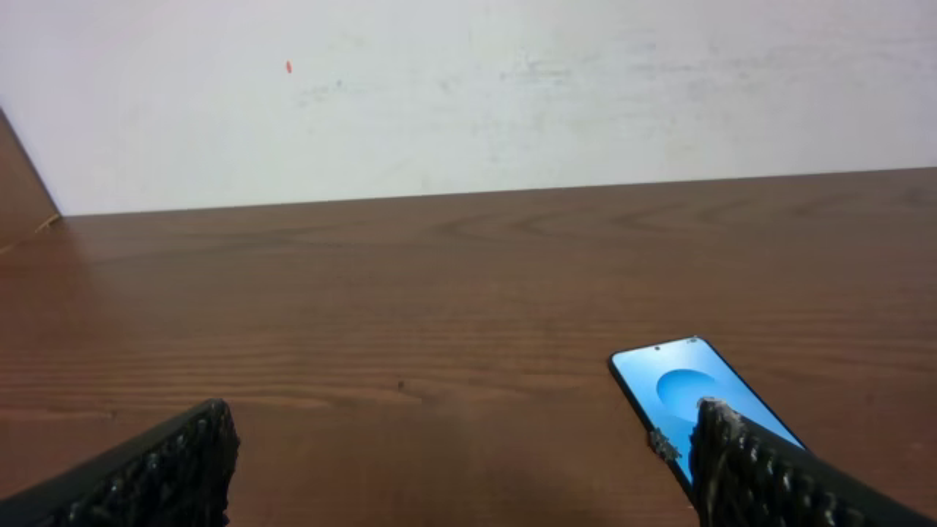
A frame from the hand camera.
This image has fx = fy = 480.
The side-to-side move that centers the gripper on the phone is 13.5 centimeters right.
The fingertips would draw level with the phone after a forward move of 18.0 centimeters.
